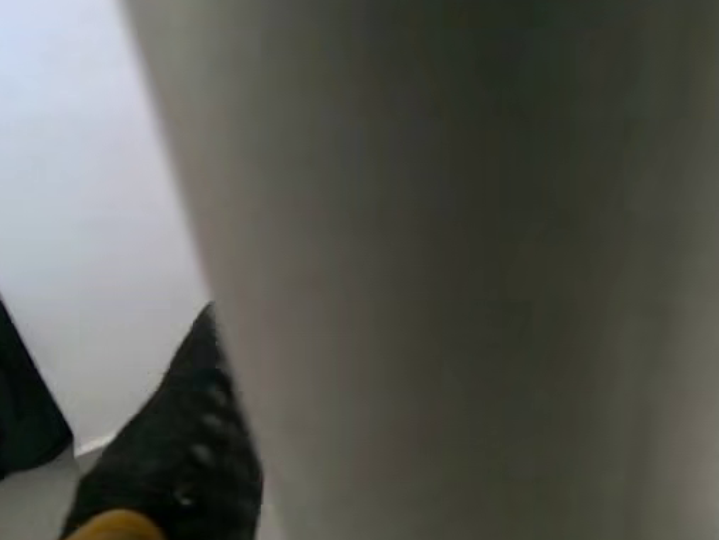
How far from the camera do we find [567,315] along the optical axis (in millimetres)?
93

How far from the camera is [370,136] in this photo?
89mm

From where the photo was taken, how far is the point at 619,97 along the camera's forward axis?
7.9 cm

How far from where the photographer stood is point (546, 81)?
81mm

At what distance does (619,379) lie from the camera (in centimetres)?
9.8

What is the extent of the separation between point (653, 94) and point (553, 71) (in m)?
0.01

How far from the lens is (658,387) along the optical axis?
0.10m

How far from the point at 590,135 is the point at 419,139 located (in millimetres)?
24

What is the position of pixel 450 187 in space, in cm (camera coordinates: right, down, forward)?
(1.4, -1.3, 9.0)

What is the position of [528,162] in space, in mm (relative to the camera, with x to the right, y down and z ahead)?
(25, -16, 84)

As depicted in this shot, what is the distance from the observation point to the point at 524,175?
0.09 m

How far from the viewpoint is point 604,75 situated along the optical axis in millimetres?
81

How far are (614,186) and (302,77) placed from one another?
0.162 feet

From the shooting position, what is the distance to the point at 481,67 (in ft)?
0.31

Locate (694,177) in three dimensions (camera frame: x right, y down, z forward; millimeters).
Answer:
(51, -14, 88)
